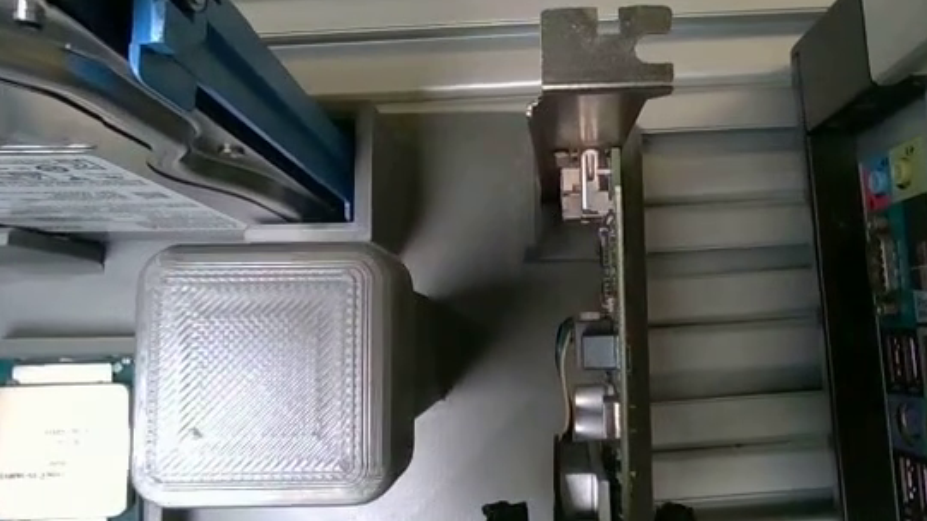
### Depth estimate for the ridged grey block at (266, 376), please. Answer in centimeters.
7.0 cm

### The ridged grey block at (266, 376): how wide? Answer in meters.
0.029 m

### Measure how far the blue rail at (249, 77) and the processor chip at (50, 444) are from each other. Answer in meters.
0.143 m

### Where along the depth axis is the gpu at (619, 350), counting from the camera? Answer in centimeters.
13.5 cm

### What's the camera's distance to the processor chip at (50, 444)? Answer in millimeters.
191 mm

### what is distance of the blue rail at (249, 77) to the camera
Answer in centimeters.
11.7 cm

